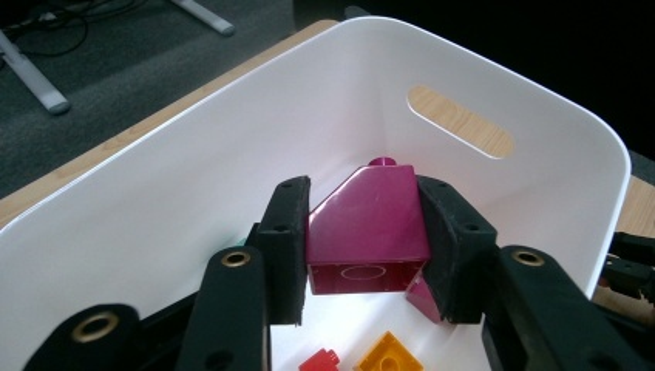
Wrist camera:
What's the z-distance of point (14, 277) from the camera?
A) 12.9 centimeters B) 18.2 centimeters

A

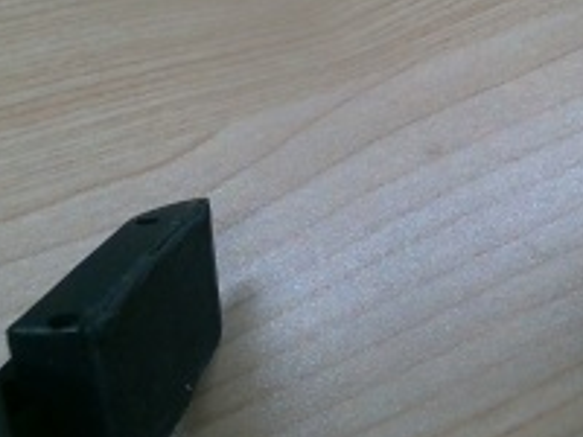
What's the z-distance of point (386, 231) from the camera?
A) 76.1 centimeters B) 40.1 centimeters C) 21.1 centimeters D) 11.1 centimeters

D

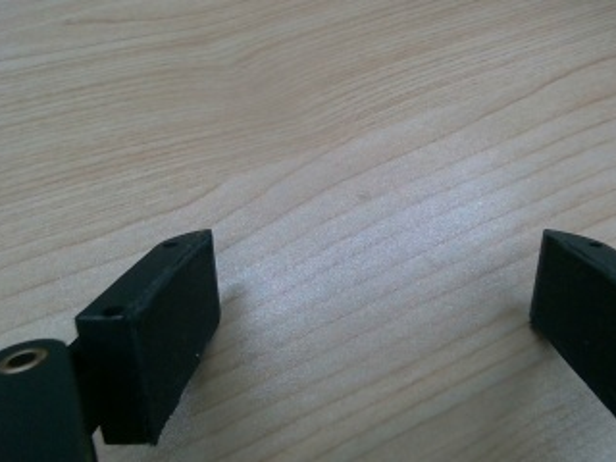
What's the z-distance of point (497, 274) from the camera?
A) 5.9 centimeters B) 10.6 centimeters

B

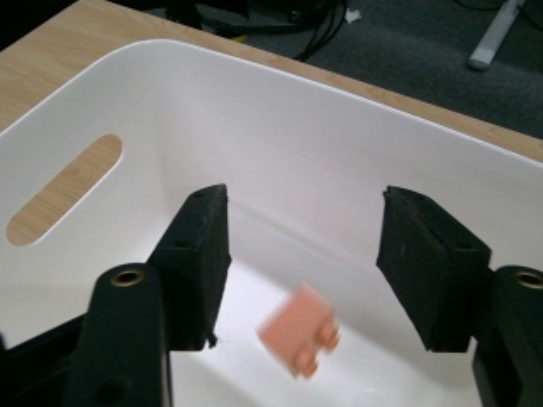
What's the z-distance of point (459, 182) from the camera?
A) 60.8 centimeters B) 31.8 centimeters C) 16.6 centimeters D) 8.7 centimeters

C

